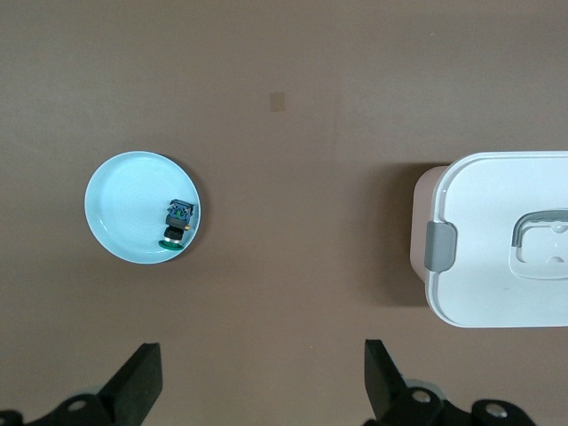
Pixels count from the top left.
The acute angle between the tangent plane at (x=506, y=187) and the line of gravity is 86°.
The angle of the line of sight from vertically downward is 10°.
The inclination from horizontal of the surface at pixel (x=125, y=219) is 1°.
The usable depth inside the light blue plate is 0.013 meters.
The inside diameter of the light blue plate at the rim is 0.173 meters.
